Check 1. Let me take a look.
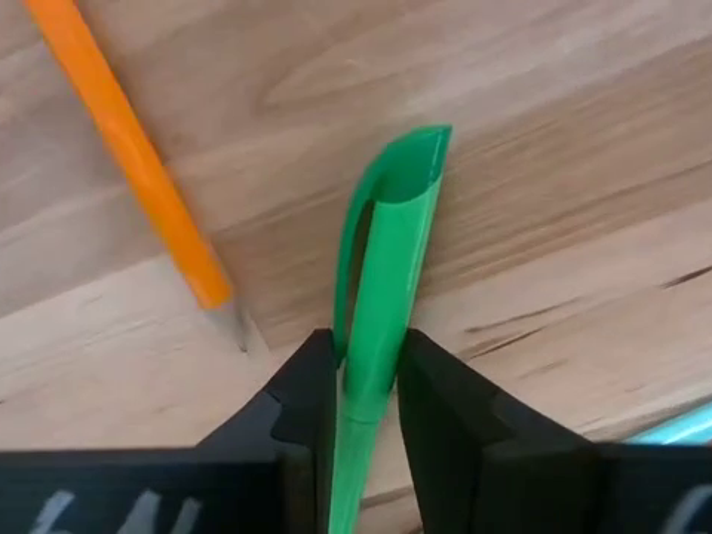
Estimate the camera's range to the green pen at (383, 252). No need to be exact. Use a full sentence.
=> From the viewpoint of this photo, the green pen at (383, 252) is 96mm away.
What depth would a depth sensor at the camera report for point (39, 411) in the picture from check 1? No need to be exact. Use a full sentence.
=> Along the camera's viewing axis, point (39, 411) in the picture from check 1 is 119mm out.
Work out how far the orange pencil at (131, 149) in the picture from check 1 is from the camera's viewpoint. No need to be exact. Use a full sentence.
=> The orange pencil at (131, 149) in the picture from check 1 appears at a camera distance of 87mm.
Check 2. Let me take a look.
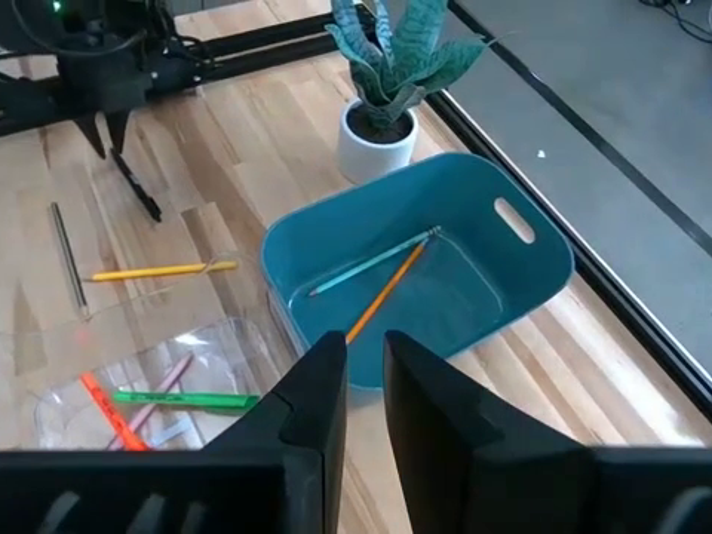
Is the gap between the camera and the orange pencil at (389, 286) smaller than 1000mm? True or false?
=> True.
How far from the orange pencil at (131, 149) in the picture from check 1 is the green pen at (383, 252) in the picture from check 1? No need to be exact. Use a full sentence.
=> Measured point to point, the green pen at (383, 252) in the picture from check 1 and the orange pencil at (131, 149) in the picture from check 1 are 52mm apart.
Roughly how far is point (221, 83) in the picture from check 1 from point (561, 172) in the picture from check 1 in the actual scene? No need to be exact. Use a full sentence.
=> The distance from point (221, 83) in the picture from check 1 to point (561, 172) in the picture from check 1 is 71mm.
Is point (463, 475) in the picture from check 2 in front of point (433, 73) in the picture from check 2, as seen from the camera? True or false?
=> True.
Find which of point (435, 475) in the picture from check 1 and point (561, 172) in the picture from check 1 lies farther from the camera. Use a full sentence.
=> Comparing point (435, 475) in the picture from check 1 with point (561, 172) in the picture from check 1, the object at greater depth is point (561, 172) in the picture from check 1.
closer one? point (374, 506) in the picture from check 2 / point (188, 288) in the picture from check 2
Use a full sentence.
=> When point (374, 506) in the picture from check 2 and point (188, 288) in the picture from check 2 are compared by distance to the camera, the closer is point (374, 506) in the picture from check 2.
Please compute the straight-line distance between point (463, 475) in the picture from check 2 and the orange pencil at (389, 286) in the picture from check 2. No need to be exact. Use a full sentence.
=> As the crow flies, point (463, 475) in the picture from check 2 to the orange pencil at (389, 286) in the picture from check 2 is 500mm.
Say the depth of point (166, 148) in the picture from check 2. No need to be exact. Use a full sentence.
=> By my estimate, point (166, 148) in the picture from check 2 is 641mm from the camera.
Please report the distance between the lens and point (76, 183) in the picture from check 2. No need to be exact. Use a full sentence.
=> Looking through the camera, point (76, 183) in the picture from check 2 is about 592mm away.
